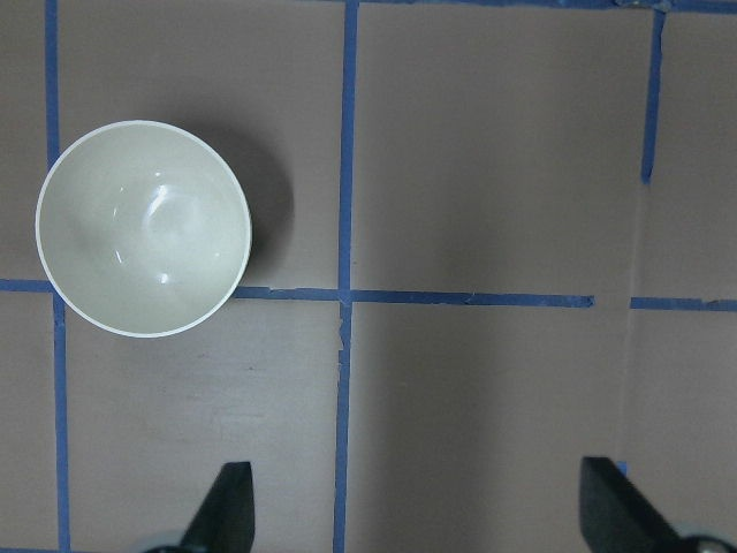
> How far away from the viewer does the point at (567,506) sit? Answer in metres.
0.462
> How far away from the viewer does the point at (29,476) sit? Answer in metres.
0.461
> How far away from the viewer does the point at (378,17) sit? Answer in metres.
0.422
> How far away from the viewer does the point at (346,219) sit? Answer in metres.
0.439
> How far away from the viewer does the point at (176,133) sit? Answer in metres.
0.370
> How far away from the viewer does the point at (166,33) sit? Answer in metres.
0.426
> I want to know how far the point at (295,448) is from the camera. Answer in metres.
0.458
